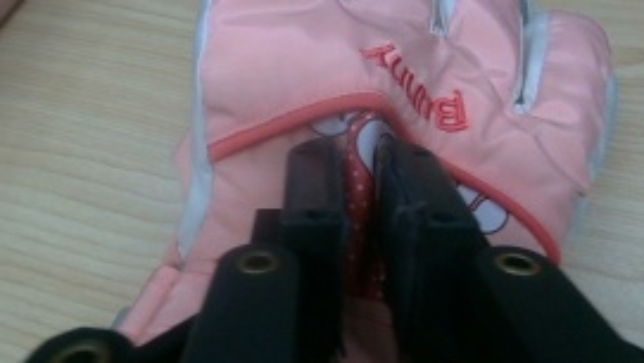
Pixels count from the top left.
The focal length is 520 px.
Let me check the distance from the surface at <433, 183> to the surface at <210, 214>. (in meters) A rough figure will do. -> About 0.06 meters apart.
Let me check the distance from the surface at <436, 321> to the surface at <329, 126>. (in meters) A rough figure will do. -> About 0.05 meters apart.
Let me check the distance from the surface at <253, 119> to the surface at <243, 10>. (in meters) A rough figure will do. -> About 0.03 meters apart.
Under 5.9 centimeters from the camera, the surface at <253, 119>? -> No
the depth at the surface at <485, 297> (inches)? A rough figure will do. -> It's roughly 3 inches from the lens.
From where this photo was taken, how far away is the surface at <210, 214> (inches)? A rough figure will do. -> The depth is 5 inches.
